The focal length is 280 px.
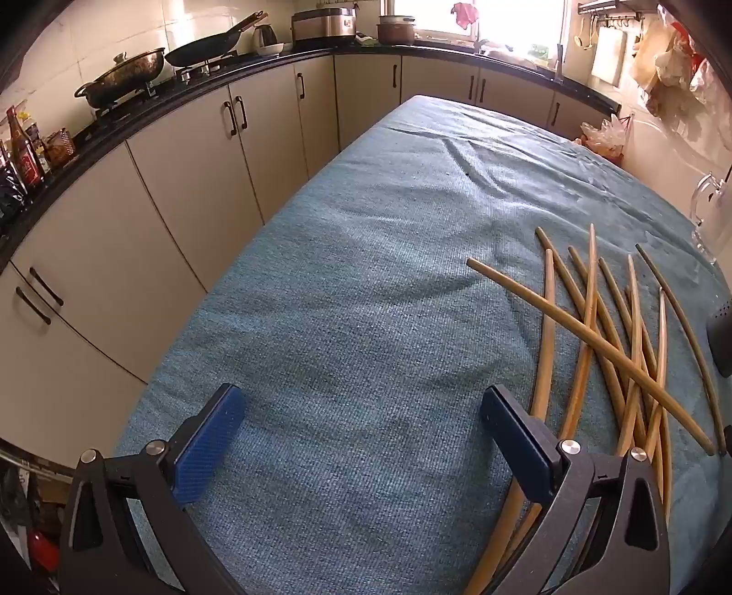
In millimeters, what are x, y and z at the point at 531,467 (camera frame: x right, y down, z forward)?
(52, 50, 65)

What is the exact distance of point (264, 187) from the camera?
3.327 feet

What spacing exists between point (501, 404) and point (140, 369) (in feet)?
3.12

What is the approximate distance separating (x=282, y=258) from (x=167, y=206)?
0.72m

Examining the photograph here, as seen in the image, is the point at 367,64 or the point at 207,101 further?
the point at 367,64

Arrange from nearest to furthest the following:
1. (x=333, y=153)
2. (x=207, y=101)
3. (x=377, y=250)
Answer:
(x=377, y=250), (x=207, y=101), (x=333, y=153)

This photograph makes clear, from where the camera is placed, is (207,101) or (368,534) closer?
(368,534)

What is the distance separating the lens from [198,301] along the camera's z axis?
86.3cm

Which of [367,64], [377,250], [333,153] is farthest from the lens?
[333,153]

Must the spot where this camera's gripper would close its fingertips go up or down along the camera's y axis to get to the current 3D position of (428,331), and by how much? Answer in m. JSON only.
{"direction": "up", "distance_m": 0.022}

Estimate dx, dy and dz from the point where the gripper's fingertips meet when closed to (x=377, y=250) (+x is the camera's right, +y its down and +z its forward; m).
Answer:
(0.008, -0.066, 0.028)

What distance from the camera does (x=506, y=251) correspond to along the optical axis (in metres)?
0.16

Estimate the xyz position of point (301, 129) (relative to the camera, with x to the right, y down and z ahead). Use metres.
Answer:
(-0.282, -0.791, 1.070)

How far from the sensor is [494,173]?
22.3cm

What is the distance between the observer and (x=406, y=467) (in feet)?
0.31

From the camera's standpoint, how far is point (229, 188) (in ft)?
2.73

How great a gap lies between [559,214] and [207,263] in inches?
38.25

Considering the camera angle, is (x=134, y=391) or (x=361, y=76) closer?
(x=134, y=391)

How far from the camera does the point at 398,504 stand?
8.5 centimetres

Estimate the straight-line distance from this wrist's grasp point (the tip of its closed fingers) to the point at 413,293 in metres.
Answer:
0.05

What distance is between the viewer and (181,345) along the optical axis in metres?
0.12

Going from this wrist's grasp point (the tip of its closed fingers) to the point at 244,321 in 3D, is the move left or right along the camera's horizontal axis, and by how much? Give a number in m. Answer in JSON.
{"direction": "left", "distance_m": 0.058}

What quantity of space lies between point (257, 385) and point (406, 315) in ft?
0.25

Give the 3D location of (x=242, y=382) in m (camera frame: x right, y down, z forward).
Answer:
(-0.054, 0.034, 0.113)

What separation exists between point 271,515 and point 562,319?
0.16m

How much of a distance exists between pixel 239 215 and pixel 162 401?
3.218 feet

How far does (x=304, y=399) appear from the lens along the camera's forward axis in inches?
4.32
